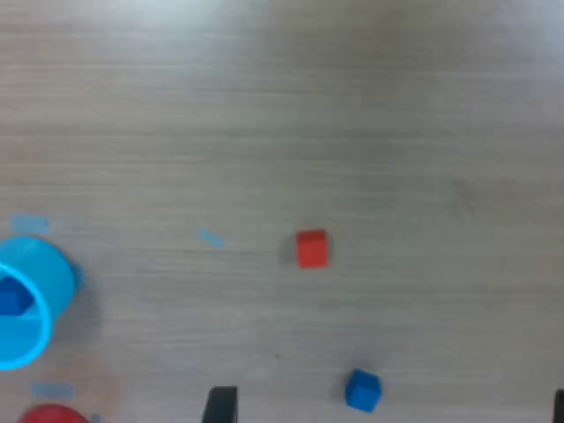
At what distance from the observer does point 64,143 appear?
455 millimetres

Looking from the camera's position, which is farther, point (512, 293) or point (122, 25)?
point (512, 293)

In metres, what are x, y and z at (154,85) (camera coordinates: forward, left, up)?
(0.437, 0.102, 0.104)

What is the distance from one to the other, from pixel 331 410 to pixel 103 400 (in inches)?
8.96

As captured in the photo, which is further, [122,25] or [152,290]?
[152,290]

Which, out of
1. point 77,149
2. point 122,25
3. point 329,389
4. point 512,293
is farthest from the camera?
point 329,389

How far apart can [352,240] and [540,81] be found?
19.6cm

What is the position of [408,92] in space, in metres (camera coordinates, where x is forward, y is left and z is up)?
(0.434, -0.102, 0.097)

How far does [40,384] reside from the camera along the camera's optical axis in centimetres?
53.7

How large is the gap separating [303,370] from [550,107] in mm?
320

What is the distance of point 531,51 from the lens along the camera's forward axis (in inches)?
16.60

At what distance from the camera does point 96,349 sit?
1.712 feet

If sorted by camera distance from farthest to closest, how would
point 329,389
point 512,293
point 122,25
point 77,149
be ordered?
1. point 329,389
2. point 512,293
3. point 77,149
4. point 122,25

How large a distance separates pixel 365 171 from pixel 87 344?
1.015 ft

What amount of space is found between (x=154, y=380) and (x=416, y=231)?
29.0 cm

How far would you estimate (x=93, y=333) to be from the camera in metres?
0.52

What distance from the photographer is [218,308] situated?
50.5 cm

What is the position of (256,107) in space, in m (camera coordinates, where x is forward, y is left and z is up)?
(0.441, 0.020, 0.086)

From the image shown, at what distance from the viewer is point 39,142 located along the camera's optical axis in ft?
1.49

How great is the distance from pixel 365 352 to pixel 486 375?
119mm

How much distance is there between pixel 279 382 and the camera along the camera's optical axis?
1.742 ft

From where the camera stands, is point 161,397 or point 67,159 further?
point 161,397

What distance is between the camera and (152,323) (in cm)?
51.1
